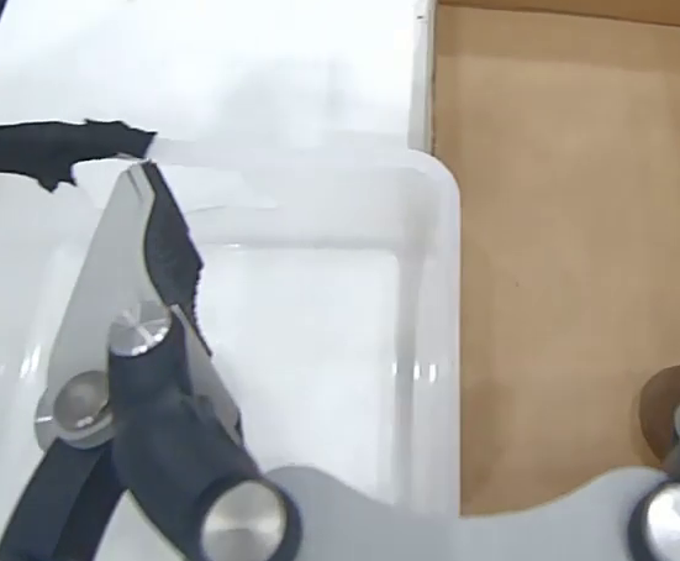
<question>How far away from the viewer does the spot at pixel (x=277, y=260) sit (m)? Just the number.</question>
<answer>0.328</answer>
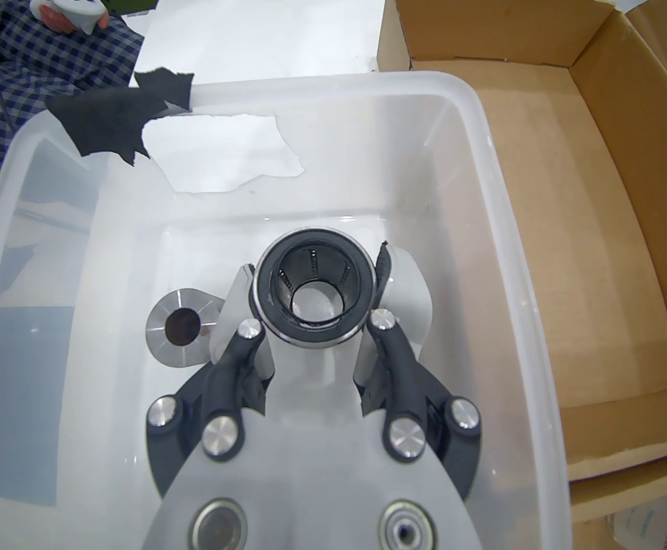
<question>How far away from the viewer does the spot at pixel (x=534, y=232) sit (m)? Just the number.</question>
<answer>0.179</answer>
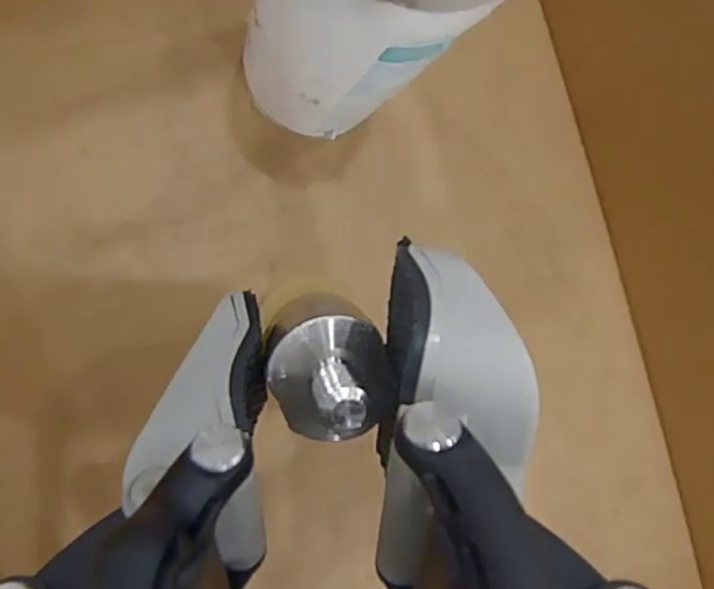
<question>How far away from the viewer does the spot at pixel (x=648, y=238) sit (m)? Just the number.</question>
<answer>0.175</answer>
